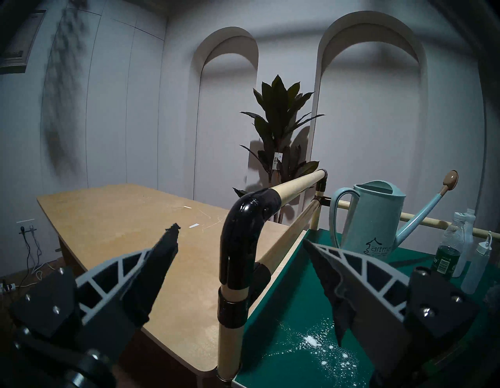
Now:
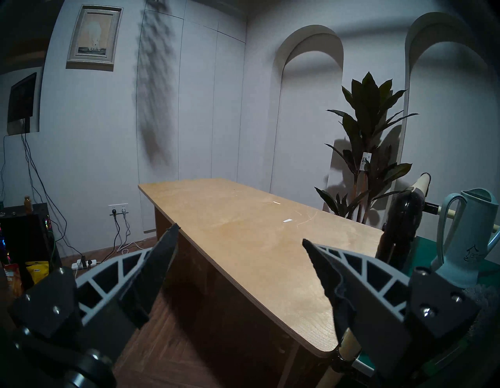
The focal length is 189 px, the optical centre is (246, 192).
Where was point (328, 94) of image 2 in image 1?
[245, 96]
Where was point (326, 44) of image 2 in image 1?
[243, 46]
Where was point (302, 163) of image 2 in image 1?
[223, 165]
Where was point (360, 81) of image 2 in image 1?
[270, 83]
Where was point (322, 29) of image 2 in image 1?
[240, 31]
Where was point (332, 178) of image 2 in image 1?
[250, 178]
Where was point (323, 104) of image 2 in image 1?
[240, 106]
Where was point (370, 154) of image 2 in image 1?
[281, 154]
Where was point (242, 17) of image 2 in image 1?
[162, 15]
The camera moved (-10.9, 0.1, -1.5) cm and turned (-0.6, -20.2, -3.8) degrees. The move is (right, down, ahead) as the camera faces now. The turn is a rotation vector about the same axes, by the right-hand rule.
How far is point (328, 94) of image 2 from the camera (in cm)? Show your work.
Same point in image 1: (245, 96)
Lens distortion: too large to triangulate
Depth ≈ 169.9 cm
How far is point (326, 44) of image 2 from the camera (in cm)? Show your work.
Same point in image 1: (243, 46)
Lens distortion: too large to triangulate
Depth ≈ 161.8 cm
